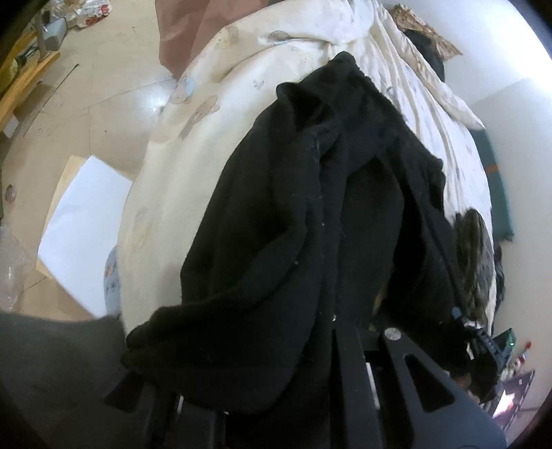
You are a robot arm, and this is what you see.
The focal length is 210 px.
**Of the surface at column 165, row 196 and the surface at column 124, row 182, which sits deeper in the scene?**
the surface at column 124, row 182

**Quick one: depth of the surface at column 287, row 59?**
around 276 mm

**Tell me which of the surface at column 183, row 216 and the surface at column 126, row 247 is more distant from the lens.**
the surface at column 126, row 247

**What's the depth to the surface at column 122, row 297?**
around 186 mm

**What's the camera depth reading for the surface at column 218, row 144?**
around 208 mm

